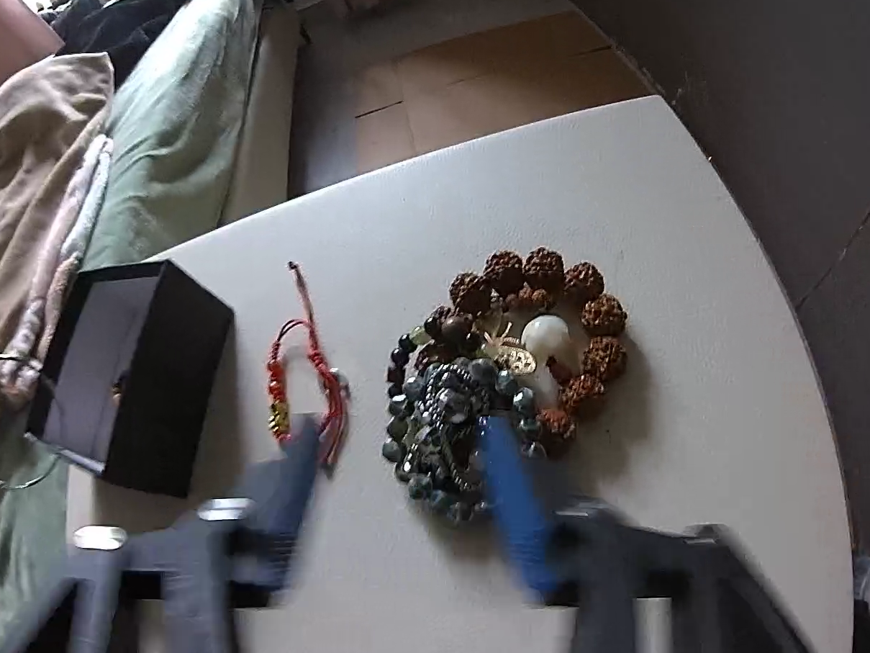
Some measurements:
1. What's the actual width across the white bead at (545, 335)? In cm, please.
1.8 cm
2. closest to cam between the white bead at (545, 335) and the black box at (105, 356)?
the white bead
